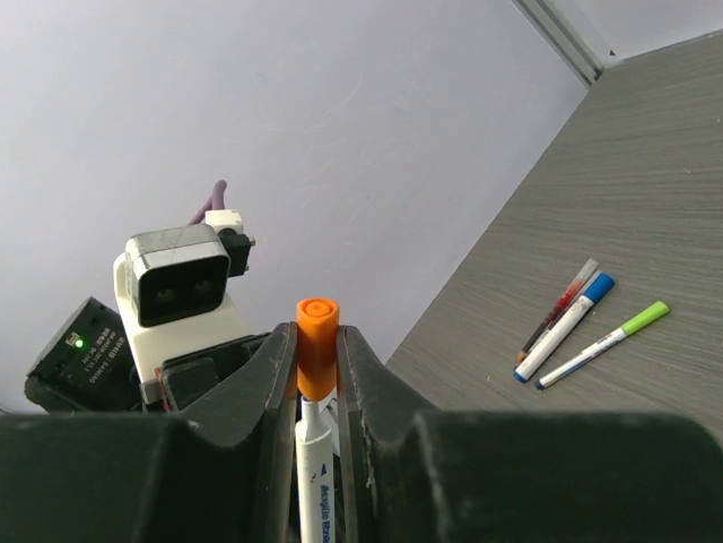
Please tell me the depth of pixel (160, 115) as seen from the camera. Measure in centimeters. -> 67.9
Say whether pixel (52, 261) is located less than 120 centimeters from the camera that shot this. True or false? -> true
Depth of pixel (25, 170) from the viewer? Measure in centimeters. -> 63.6
